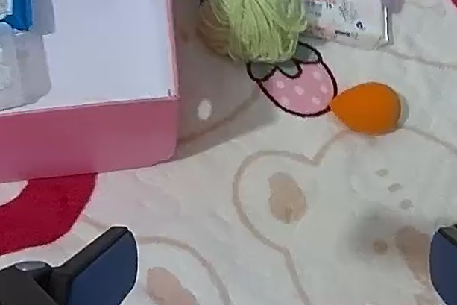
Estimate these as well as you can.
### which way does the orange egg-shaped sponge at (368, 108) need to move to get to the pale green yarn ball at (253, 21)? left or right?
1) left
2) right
1

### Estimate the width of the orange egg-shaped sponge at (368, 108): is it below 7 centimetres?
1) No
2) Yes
2

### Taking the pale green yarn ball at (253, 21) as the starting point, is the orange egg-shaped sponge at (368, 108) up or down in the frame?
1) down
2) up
1

